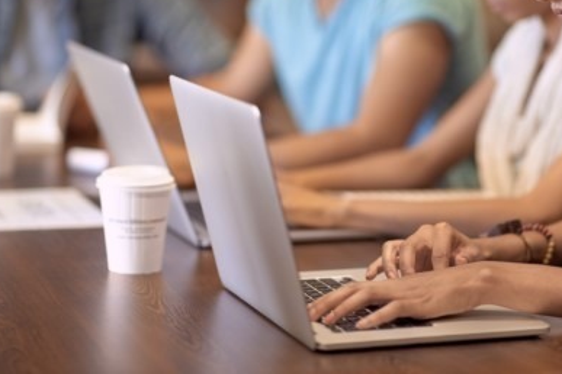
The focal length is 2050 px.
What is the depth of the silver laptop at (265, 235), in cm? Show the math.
Edge pixels: (174, 76), (529, 336)
True size: about 45.6 cm
Size in the image = sqrt((529 - 174)^2 + (336 - 76)^2) = 440 px
Distance from the camera = focal length * true size / size in the image = 2050 * 45.6 / 440 = 212.5 cm
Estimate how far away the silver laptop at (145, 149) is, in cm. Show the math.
Edge pixels: (66, 45), (340, 241)
True size: about 43.9 cm
Size in the image = sqrt((340 - 66)^2 + (241 - 45)^2) = 337 px
Distance from the camera = focal length * true size / size in the image = 2050 * 43.9 / 337 = 267.0 cm
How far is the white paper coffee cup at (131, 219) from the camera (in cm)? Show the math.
Edge pixels: (135, 165), (135, 275)
True size: about 12.9 cm
Size in the image = 275 - 165 = 110 px
Distance from the camera = focal length * true size / size in the image = 2050 * 12.9 / 110 = 240.4 cm
